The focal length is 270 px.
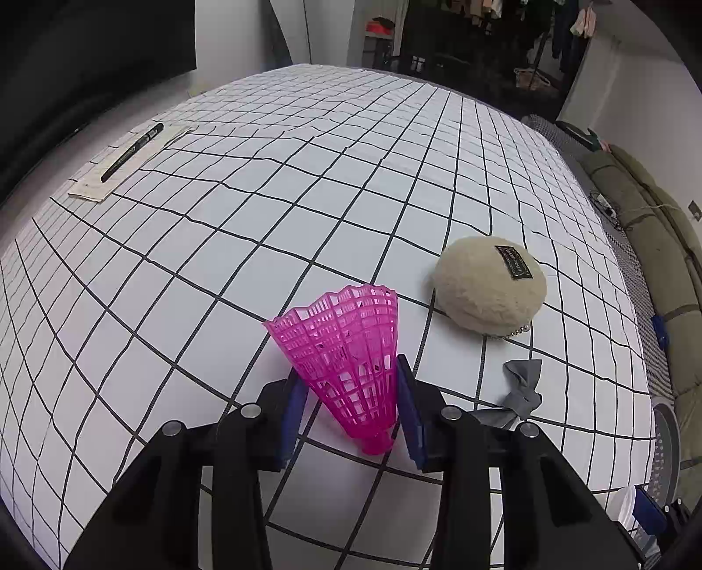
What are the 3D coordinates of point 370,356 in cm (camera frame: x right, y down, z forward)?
(0.8, 2.4, 10.2)

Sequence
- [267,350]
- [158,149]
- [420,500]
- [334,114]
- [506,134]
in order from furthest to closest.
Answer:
[506,134]
[334,114]
[158,149]
[267,350]
[420,500]

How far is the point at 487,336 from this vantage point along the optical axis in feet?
0.489

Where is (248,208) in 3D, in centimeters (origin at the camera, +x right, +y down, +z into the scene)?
(-7.8, -6.5, 18.8)

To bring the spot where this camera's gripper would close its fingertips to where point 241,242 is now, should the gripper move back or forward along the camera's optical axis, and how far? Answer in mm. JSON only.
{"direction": "forward", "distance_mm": 37}

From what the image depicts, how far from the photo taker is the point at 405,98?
42.8cm

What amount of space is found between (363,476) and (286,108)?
44.0 centimetres

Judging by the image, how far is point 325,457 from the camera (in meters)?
0.105

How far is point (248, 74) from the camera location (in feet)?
4.175

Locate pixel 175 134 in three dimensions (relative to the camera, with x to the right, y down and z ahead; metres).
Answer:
(-0.239, -0.217, 0.261)

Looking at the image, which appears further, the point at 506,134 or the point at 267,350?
the point at 506,134

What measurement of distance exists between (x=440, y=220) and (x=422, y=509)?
199 mm

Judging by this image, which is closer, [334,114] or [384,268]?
[384,268]

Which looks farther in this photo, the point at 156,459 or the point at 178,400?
the point at 178,400

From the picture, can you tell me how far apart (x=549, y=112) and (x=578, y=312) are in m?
3.646

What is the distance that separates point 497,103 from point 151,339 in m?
3.770

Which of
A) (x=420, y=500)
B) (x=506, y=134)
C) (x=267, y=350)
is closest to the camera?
(x=420, y=500)

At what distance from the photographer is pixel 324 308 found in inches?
4.08

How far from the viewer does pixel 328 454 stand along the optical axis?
0.106 metres

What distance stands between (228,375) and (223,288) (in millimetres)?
54

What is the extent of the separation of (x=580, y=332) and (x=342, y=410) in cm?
20.2

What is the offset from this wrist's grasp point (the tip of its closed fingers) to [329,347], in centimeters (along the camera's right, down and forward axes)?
(-0.8, -1.4, -3.0)

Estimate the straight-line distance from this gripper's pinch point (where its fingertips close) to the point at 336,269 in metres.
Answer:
0.061

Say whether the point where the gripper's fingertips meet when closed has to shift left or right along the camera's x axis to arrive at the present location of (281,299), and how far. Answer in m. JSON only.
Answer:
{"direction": "left", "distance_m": 0.039}

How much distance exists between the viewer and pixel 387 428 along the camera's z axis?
0.103 meters

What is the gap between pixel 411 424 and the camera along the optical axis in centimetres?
7.9

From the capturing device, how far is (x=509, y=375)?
0.445 feet
